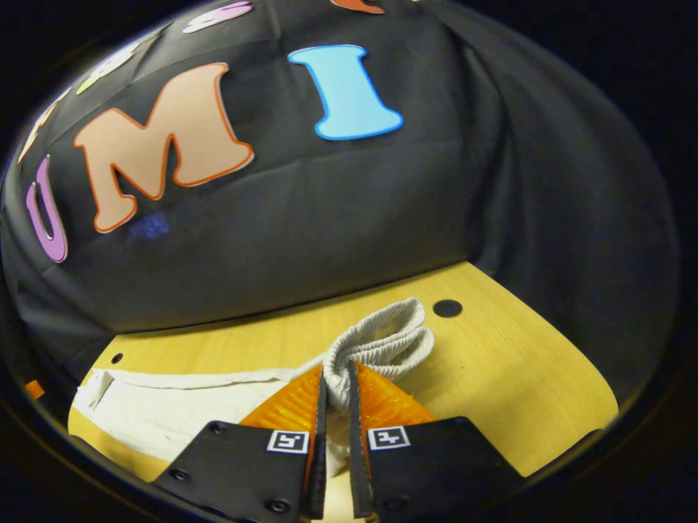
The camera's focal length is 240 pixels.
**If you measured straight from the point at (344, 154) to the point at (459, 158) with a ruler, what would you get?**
about 23.1 centimeters

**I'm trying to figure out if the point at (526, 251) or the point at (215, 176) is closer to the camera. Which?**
the point at (215, 176)

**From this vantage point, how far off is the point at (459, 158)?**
about 38.2 centimeters

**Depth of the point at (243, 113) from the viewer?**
about 26.5 centimeters

